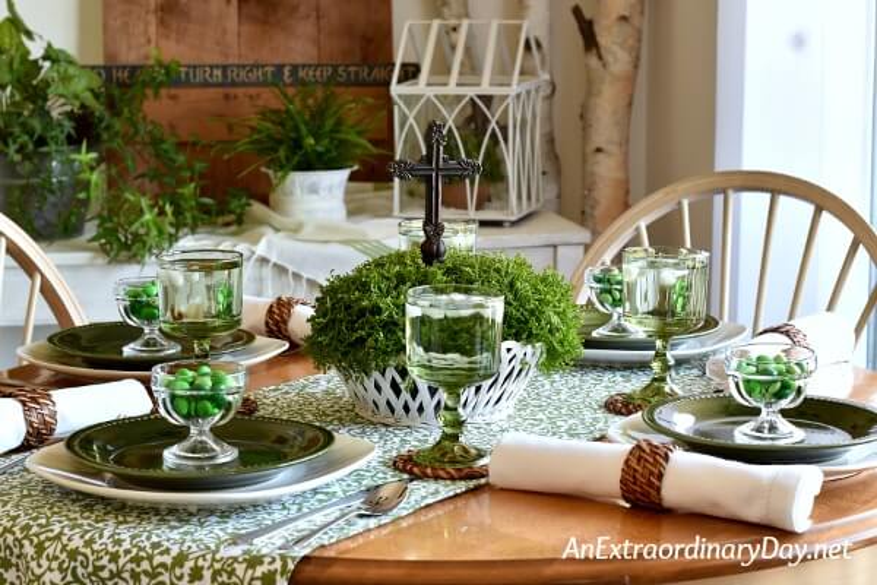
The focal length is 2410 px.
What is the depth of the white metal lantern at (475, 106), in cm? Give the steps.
Endpoints: (469, 19), (469, 218)
True size: about 28.3 cm
Size in pixels = 218 - 19 = 199 px
Distance from the camera = focal length * true size / size in pixels = 2410 * 28.3 / 199 = 342.7 cm
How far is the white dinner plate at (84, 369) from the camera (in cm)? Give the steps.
Endpoints: (18, 357), (286, 350)
True size: about 25.0 cm
Size in pixels = sqrt((286 - 18)^2 + (357 - 350)^2) = 268 px
Distance from the camera = focal length * true size / size in pixels = 2410 * 25.0 / 268 = 224.8 cm
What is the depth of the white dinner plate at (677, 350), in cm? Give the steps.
Endpoints: (579, 362), (750, 331)
True size: about 16.2 cm
Size in pixels = sqrt((750 - 579)^2 + (362 - 331)^2) = 174 px
Distance from the camera = focal length * true size / size in pixels = 2410 * 16.2 / 174 = 224.4 cm
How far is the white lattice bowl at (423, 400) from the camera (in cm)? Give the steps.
Endpoints: (348, 393), (544, 354)
True size: about 16.8 cm
Size in pixels = sqrt((544 - 348)^2 + (393 - 354)^2) = 200 px
Distance from the camera = focal length * true size / size in pixels = 2410 * 16.8 / 200 = 202.4 cm
